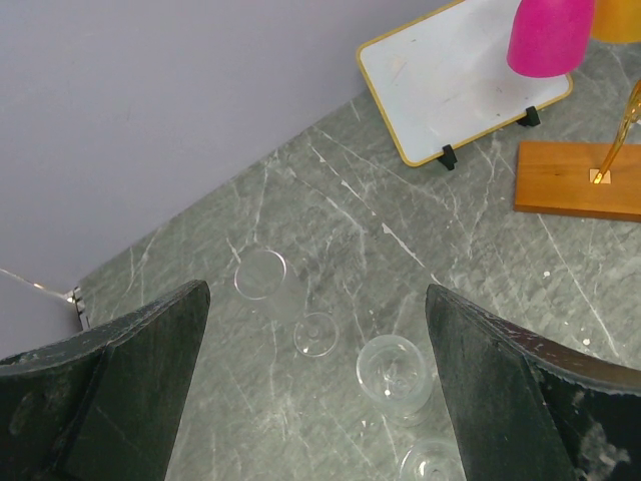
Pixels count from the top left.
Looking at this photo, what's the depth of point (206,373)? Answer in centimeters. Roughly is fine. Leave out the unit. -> 57
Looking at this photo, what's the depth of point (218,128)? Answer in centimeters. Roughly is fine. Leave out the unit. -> 67
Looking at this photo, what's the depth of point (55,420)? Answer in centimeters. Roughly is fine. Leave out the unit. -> 7
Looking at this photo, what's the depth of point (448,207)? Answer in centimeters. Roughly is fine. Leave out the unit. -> 60
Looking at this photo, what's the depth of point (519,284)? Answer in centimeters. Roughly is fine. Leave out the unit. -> 52
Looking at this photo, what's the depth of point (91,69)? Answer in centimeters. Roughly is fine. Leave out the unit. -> 51
